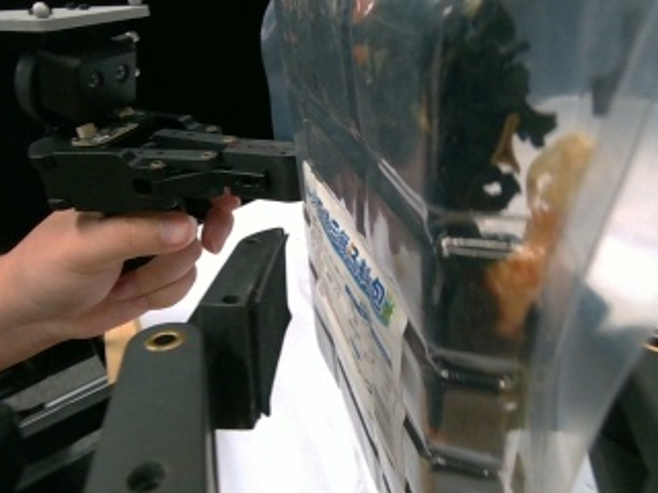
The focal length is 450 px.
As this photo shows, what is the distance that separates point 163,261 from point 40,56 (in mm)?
109

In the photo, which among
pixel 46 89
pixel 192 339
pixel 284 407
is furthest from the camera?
pixel 284 407

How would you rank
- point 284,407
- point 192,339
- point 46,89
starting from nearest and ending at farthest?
1. point 192,339
2. point 46,89
3. point 284,407

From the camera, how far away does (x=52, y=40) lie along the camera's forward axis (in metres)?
0.19

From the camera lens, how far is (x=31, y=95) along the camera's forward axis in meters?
0.20

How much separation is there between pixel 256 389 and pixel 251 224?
0.43 metres

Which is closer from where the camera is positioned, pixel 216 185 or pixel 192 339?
pixel 192 339

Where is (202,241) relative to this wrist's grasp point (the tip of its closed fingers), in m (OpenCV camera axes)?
(-0.080, -0.009, 0.132)

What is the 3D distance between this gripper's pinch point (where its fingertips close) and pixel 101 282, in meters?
0.18

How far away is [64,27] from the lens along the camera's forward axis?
18.8cm

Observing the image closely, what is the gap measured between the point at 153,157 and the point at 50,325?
0.13m

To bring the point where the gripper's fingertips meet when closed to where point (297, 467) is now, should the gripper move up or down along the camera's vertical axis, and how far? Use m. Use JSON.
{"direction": "down", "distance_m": 0.112}

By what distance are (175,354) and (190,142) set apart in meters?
0.17

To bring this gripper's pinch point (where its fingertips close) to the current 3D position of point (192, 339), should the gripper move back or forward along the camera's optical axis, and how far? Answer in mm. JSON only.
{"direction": "back", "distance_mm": 41}

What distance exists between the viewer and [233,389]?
0.259 ft

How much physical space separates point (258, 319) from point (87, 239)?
16.9 cm

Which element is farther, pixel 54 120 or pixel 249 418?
pixel 54 120

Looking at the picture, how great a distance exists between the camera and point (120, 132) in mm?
215

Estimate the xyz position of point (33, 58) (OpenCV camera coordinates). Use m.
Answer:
(-0.124, -0.080, 0.191)

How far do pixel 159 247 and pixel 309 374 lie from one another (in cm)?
13.7

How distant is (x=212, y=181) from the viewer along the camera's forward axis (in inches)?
7.88

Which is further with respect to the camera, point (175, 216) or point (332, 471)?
point (332, 471)

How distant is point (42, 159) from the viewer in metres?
0.20

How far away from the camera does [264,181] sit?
0.20m

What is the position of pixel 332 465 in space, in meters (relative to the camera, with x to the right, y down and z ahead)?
(0.002, 0.116, 0.236)

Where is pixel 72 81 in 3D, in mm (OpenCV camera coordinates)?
(-111, -72, 196)

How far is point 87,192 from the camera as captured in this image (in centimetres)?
19.8
